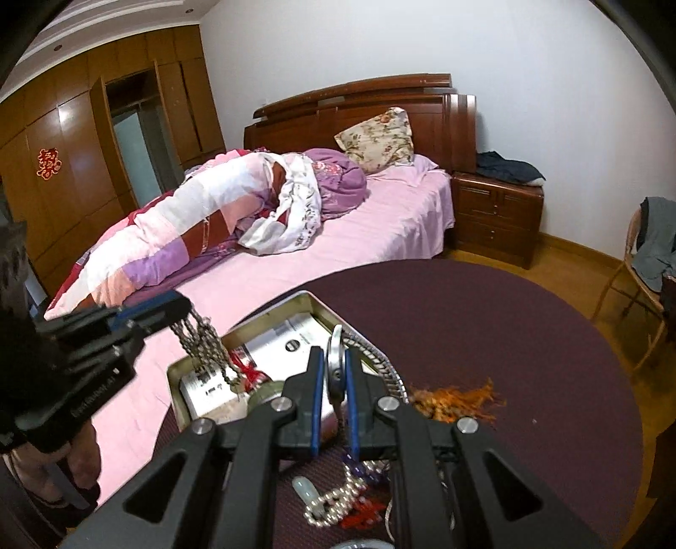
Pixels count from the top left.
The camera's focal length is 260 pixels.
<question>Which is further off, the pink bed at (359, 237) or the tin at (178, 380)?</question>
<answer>The pink bed.</answer>
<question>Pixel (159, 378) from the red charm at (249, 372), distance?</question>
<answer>~37.2 centimetres.</answer>
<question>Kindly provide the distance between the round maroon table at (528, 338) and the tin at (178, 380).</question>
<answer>~42.4 centimetres.</answer>
